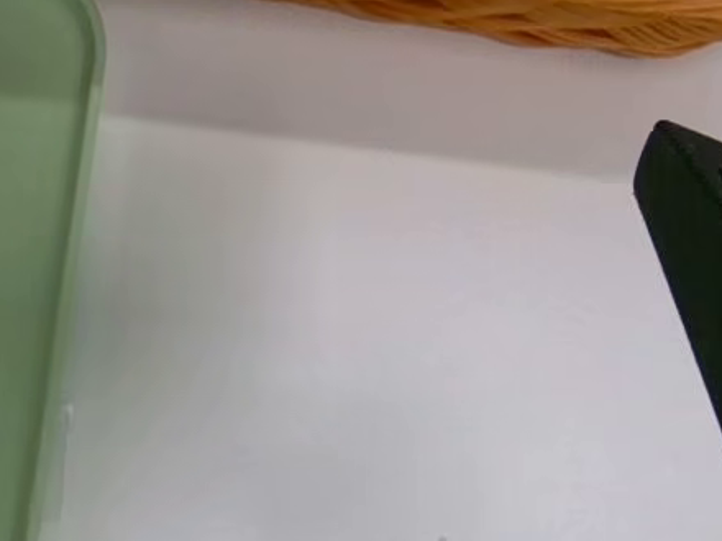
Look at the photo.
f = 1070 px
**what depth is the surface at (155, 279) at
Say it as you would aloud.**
Two hundred ninety millimetres.

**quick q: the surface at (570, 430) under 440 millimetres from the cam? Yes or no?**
Yes.

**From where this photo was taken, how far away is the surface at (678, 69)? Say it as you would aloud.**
Three hundred forty-two millimetres.

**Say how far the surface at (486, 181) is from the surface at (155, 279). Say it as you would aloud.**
One hundred millimetres.

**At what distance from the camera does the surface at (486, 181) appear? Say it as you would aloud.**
Three hundred nineteen millimetres.

